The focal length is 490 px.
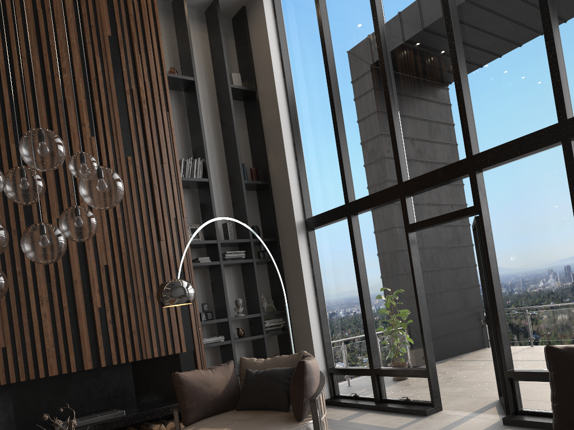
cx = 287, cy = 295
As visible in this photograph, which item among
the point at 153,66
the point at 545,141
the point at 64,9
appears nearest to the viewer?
the point at 545,141

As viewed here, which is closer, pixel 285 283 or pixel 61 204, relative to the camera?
pixel 61 204

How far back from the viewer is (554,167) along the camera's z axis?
13.6ft

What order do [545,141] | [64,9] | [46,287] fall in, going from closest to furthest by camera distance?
[545,141] → [46,287] → [64,9]

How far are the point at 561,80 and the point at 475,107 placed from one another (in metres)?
0.84

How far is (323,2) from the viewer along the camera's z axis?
613 cm

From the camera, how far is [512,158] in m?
4.33

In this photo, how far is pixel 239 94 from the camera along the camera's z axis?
7.05 metres

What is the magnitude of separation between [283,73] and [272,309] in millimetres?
3311

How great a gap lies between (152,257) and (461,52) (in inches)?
152

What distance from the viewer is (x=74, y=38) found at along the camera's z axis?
17.8 feet

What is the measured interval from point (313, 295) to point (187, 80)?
129 inches

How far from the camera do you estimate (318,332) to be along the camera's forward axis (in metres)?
6.65

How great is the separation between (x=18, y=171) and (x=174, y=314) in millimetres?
2969

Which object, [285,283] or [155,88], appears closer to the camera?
[155,88]

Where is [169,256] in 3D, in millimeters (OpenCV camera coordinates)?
(-1385, -456, 5788)

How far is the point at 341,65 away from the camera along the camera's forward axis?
6036mm

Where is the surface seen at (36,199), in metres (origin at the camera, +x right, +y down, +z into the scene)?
(-1.56, -0.59, 3.06)

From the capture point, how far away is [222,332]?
256 inches

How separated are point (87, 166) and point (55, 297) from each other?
8.39 feet

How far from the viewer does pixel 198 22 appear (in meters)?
6.97

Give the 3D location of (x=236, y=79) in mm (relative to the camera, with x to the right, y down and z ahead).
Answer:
(-725, -3083, 7009)

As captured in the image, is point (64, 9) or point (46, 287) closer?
point (46, 287)
